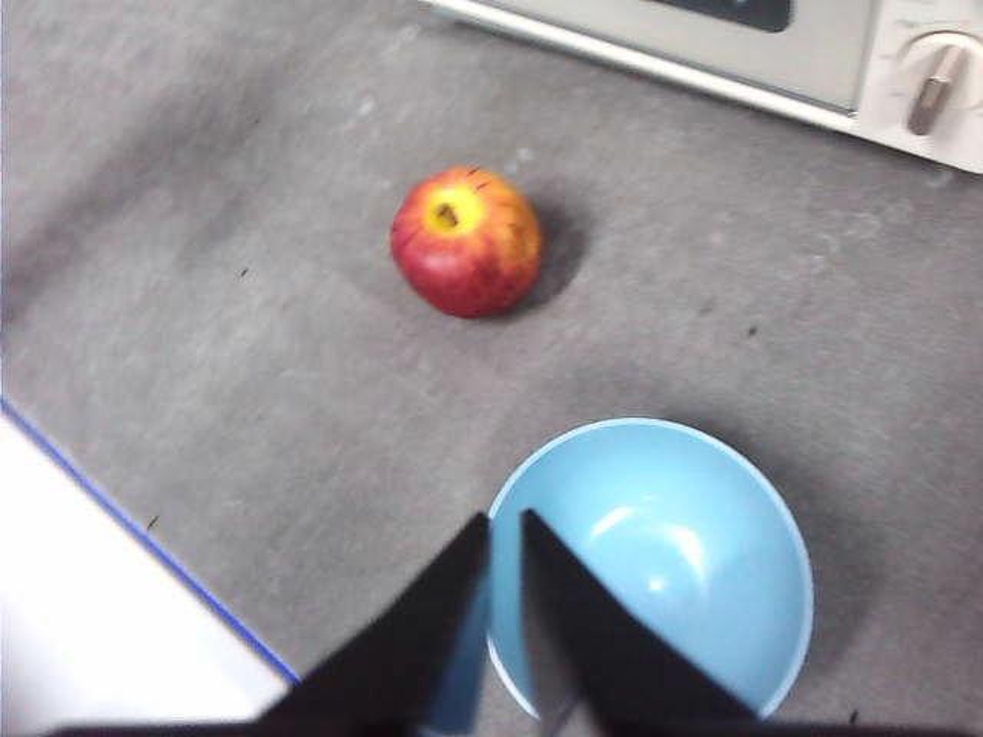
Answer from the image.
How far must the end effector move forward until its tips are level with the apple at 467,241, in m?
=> Estimated 0.216 meters.
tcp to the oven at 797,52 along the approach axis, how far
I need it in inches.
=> 9.4 inches forward.
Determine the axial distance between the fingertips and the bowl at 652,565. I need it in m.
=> 0.145 meters in the pointing direction.
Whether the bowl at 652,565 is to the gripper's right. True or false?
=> true
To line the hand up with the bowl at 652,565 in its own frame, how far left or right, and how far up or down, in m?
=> Go 0.064 meters right and 0.118 meters down.
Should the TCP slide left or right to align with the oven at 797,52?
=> Confirmed: right.
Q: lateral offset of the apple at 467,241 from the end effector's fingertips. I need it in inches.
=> My estimate is 0.7 inches left.
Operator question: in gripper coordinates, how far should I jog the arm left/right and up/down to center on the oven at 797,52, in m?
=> It's 0.132 meters right and 0.090 meters up in the gripper's frame.
